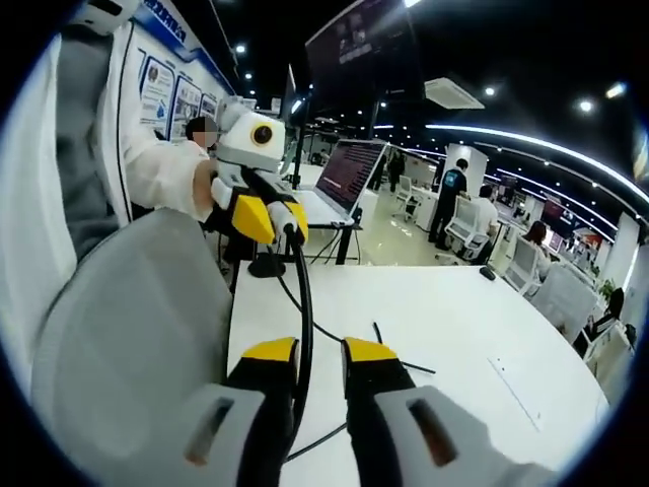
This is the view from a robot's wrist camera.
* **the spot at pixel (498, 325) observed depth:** 48.3 centimetres
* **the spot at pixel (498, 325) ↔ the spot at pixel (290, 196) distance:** 72.2 centimetres
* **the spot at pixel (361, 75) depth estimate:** 46.7 centimetres
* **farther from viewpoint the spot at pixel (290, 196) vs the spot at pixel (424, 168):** the spot at pixel (424, 168)
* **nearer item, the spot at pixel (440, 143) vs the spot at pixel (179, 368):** the spot at pixel (179, 368)
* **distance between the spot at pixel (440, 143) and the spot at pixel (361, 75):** 593.0 centimetres
